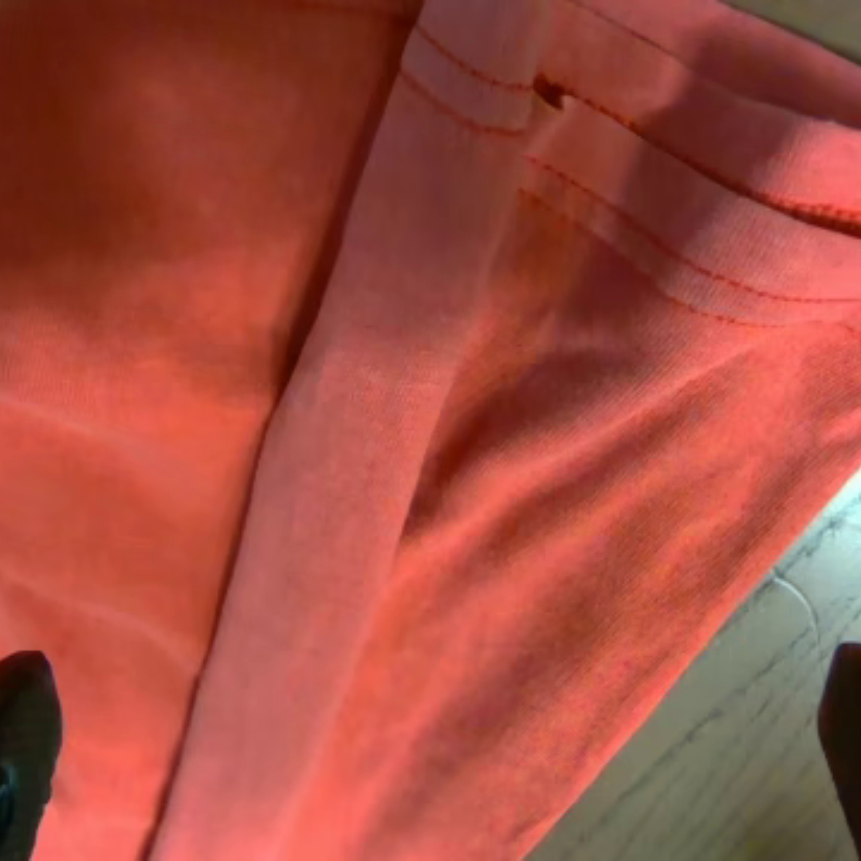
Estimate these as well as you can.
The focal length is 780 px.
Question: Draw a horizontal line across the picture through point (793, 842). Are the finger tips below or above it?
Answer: above

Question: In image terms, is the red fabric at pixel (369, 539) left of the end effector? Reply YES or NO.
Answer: YES

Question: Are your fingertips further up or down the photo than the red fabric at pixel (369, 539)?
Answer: down

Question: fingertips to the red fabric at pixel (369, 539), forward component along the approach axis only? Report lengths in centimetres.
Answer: 6.9 centimetres

